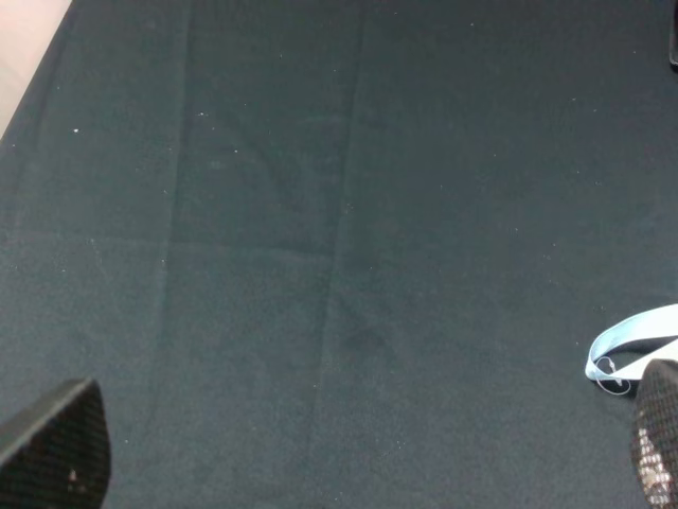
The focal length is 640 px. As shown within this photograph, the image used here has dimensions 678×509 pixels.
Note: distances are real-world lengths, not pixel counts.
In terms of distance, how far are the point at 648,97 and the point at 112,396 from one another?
0.420 m

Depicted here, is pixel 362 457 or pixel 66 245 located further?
pixel 66 245

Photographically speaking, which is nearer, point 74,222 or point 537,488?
point 537,488

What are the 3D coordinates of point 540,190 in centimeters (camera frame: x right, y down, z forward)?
(13.5, -4.0, 43.2)

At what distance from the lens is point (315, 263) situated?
395 millimetres

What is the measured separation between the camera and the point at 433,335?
1.226 ft

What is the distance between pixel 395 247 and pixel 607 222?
0.140 metres

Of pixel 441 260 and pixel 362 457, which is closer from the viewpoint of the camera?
pixel 362 457

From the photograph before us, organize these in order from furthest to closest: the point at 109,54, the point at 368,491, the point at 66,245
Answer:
the point at 109,54
the point at 66,245
the point at 368,491

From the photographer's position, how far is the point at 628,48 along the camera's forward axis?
0.507 m

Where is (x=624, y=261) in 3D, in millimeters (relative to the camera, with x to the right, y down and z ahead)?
(179, 6, 405)

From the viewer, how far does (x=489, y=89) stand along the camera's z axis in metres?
0.478

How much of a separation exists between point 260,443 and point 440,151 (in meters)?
0.230

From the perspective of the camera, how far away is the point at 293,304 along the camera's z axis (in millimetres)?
380

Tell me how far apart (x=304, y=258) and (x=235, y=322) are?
0.192 feet

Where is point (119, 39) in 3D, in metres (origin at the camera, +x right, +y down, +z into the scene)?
(-0.164, -0.159, 0.489)

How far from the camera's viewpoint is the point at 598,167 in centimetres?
44.4

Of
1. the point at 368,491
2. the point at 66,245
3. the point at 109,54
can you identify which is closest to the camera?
the point at 368,491

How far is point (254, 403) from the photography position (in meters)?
0.349

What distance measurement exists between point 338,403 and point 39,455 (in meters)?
0.266

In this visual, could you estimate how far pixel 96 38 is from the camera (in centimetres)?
48.8

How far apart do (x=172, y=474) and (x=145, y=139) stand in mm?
224

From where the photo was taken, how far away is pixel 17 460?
89 millimetres
